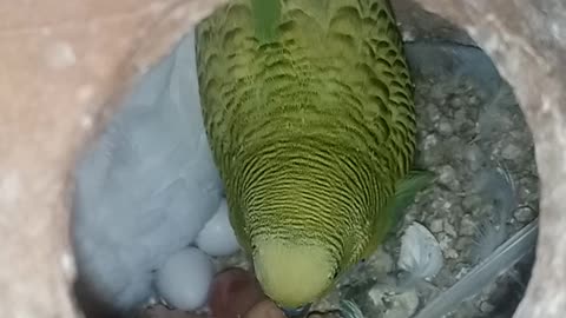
Tell me how far into the scene the white egg near (185, 279) sits, measured from the camera.
[A] 104 centimeters [B] 50 centimeters
[B]
